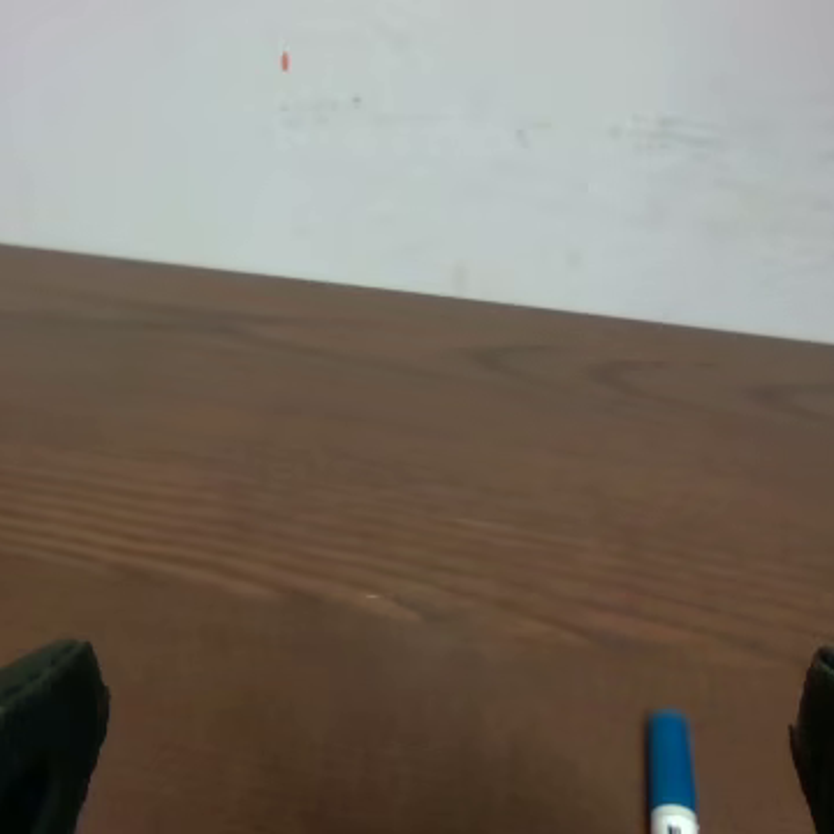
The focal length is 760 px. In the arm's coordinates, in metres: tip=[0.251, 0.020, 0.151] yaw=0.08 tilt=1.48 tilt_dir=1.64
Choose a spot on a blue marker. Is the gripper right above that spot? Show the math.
Blue marker: at (668, 754)
Spot straight below the gripper: below the image
Gap right in the image ≈ 0.093 m
Gap up in the image ≈ 0.102 m
Image right, in the arm's axes = (cos(yaw), sin(yaw)) = (cos(0.08), sin(0.08)) = (0.997, 0.080)
Image up, in the arm's axes = (-sin(yaw), cos(yaw)) = (-0.080, 0.997)
Move = gap right × image right + gap up × image up = 0.093 × (0.997, 0.080) + 0.102 × (-0.080, 0.997) = (0.085, 0.109) m
Target = tip + move = (0.251, 0.020) + (0.085, 0.109) = (0.336, 0.129) m
Distance to move = √(0.085² + 0.109²) = 0.138 m
Lined up (within 0.02 m)? 0.138 ≥ 0.02, so no
